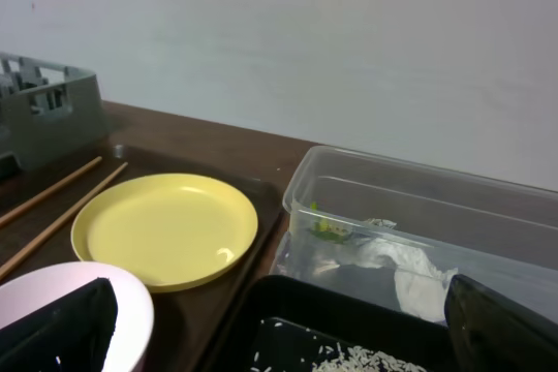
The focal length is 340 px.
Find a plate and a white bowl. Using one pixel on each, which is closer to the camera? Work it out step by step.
Plate: pixel (167, 226), depth ≈ 36.8 cm
White bowl: pixel (48, 283), depth ≈ 24.1 cm
Comparison: 24.1 < 36.8
Answer: white bowl
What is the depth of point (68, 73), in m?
0.55
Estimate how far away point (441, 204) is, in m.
0.34
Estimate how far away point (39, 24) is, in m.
0.68
